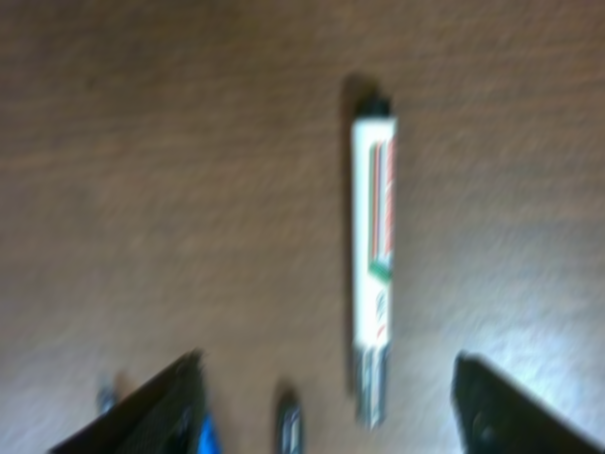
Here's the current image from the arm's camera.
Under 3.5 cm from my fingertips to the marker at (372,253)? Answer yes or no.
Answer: no
